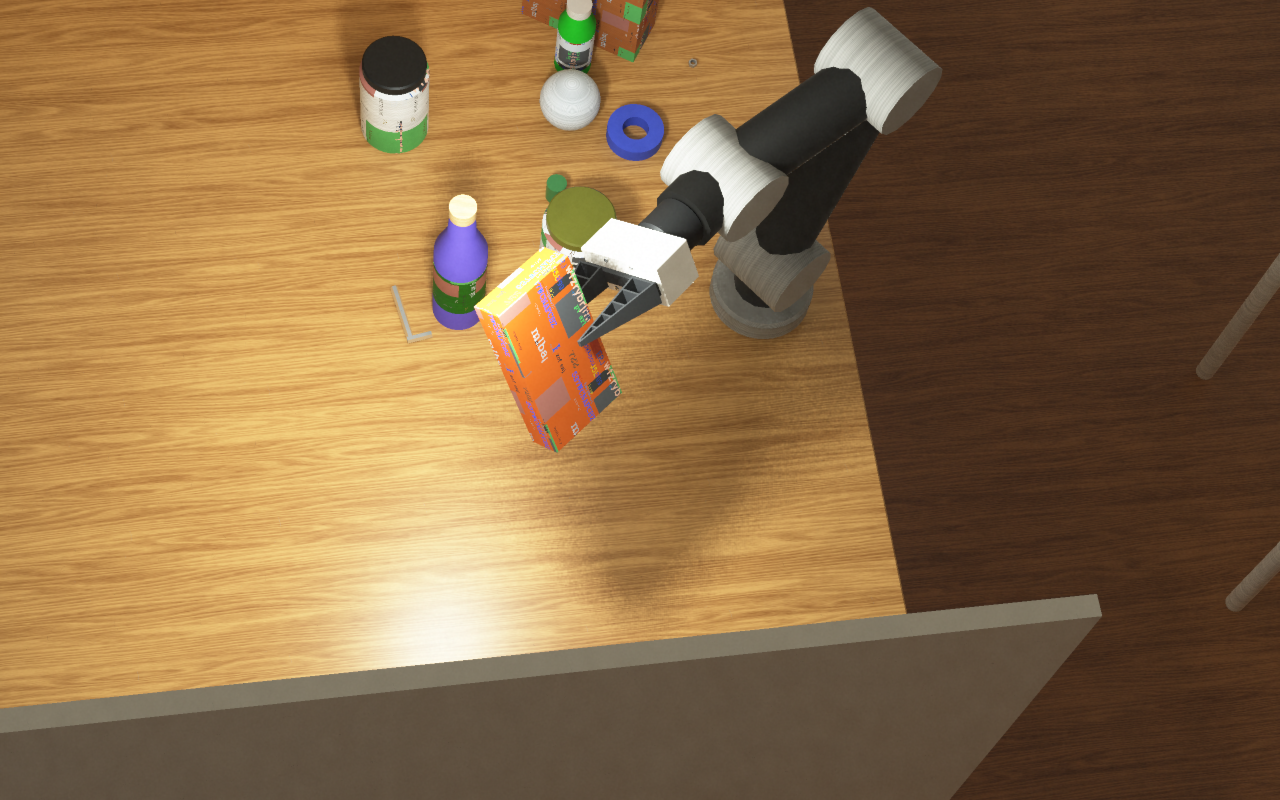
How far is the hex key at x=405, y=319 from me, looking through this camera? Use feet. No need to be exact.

The camera is 8 feet from the hex key at x=405, y=319.

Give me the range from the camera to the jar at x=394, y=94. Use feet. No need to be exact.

Roughly 8 feet.

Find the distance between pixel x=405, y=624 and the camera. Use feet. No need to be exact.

Estimated at 8 feet.

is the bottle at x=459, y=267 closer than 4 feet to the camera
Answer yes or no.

no

